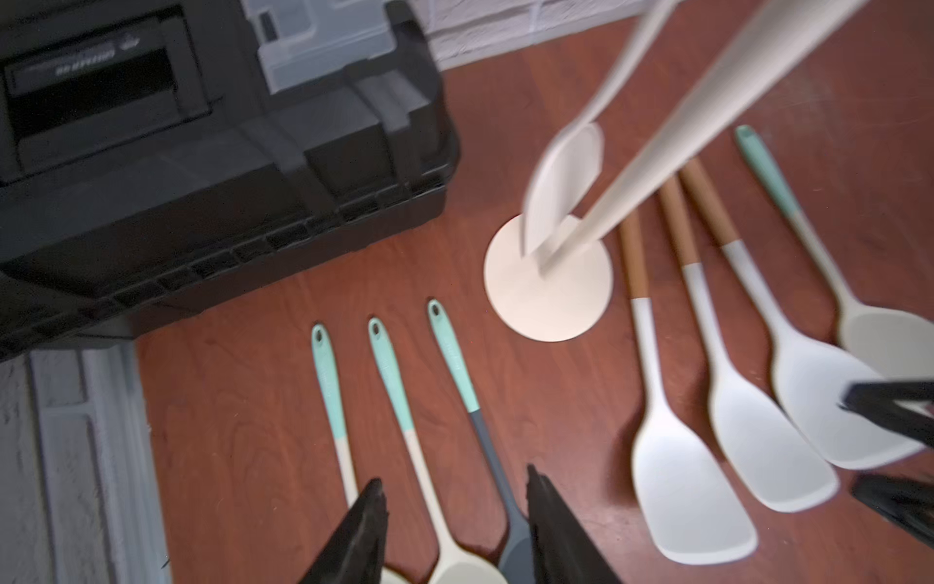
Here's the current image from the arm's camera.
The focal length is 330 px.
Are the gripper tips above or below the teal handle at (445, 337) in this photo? Below.
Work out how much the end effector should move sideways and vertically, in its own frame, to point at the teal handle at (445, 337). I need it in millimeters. Left 15 mm, down 101 mm.
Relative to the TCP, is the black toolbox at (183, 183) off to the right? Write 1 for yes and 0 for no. 0
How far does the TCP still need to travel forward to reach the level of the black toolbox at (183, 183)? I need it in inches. Roughly 5.7 in.
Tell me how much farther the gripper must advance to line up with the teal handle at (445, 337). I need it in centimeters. Roughly 23.1 cm.
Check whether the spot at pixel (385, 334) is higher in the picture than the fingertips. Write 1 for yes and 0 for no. 1.
